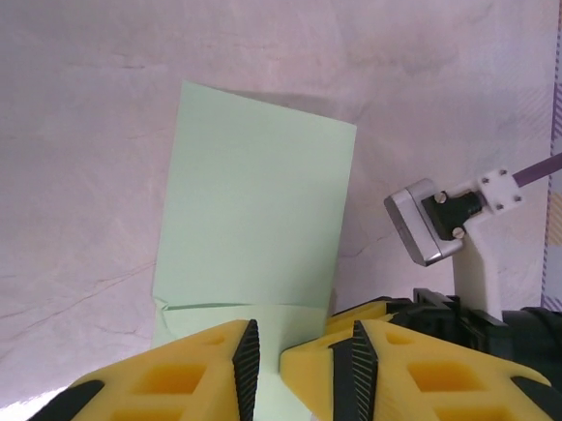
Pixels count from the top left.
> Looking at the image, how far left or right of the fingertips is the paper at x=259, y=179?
Left 22 millimeters
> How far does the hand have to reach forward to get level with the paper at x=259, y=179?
112 millimeters
